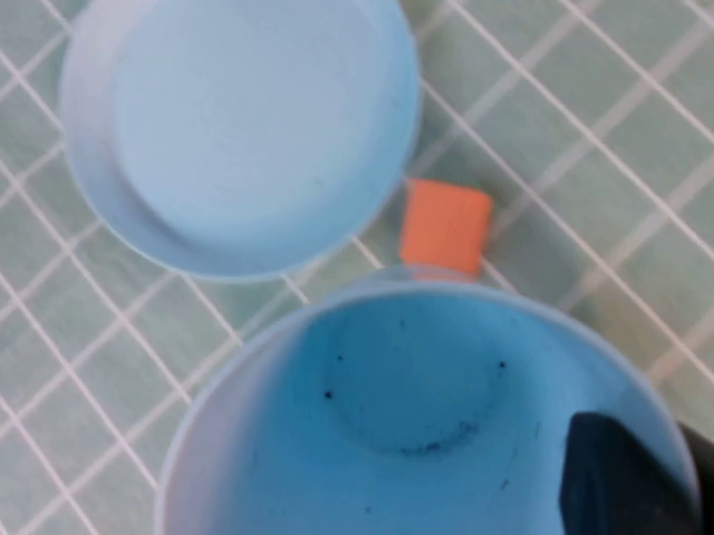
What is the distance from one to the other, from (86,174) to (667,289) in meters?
0.31

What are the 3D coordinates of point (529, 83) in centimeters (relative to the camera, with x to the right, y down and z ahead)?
(9.7, -10.4, 36.5)

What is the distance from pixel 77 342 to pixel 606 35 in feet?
1.09

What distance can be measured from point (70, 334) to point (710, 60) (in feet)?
1.22

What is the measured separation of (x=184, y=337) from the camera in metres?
0.37

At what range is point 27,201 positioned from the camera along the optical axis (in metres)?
0.40

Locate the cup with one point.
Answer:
(379, 412)

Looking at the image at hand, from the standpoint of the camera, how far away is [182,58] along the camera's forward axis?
38.8 cm

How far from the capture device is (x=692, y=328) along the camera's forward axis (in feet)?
1.10

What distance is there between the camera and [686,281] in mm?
339

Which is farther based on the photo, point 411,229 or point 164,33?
point 164,33

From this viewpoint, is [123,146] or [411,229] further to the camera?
[123,146]

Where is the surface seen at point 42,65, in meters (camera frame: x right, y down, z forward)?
(-0.181, -0.125, 0.405)

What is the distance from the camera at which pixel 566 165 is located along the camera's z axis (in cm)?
35.5

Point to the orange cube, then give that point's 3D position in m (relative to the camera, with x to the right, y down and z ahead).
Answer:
(446, 225), at (0.047, -0.024, 0.322)

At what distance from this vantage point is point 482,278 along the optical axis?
1.158 feet

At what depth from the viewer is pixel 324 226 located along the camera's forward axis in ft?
1.18

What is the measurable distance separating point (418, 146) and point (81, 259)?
19.9cm
